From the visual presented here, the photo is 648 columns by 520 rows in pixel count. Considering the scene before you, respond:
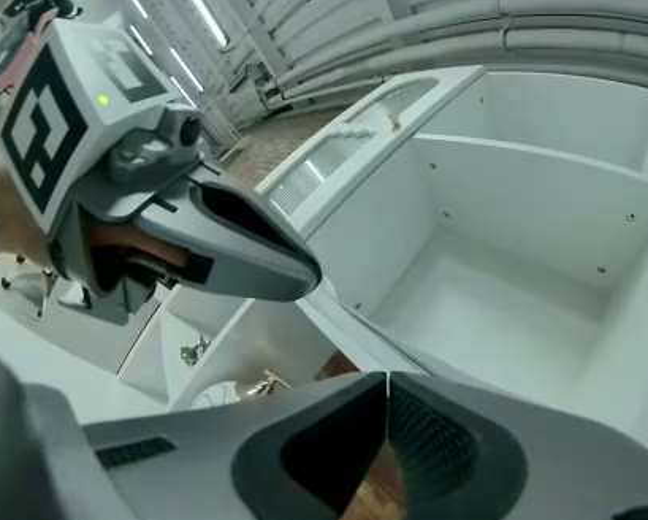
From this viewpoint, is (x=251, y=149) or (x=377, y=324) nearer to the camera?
(x=377, y=324)

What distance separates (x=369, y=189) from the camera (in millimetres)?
360

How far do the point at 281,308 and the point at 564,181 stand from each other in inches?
16.73

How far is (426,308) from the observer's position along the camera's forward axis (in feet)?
1.389

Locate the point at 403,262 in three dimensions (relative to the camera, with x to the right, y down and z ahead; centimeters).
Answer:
(16.2, 0.5, 47.6)

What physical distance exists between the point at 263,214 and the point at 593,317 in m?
0.482

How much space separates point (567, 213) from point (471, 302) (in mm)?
228

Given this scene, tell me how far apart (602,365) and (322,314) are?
337 mm

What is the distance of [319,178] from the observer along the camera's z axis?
1.377 feet

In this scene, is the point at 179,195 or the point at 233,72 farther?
the point at 233,72

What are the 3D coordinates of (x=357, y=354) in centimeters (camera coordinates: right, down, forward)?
(2.6, 8.2, 19.9)

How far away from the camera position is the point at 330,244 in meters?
0.362

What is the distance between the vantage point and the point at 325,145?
51.3 centimetres

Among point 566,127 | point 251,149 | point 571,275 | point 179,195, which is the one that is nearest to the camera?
point 179,195

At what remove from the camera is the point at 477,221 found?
1.265 feet

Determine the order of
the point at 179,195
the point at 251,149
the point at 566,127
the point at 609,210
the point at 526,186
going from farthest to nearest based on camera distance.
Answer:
the point at 251,149, the point at 566,127, the point at 526,186, the point at 609,210, the point at 179,195

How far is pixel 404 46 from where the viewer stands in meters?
1.161

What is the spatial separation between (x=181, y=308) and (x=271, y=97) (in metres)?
2.986

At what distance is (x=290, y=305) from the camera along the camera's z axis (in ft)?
1.201

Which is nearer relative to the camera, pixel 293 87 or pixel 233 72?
pixel 293 87

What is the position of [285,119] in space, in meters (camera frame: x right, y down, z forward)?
(-0.513, -1.636, 2.668)

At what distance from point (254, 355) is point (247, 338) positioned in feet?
0.120

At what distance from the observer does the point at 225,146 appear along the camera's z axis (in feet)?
11.290
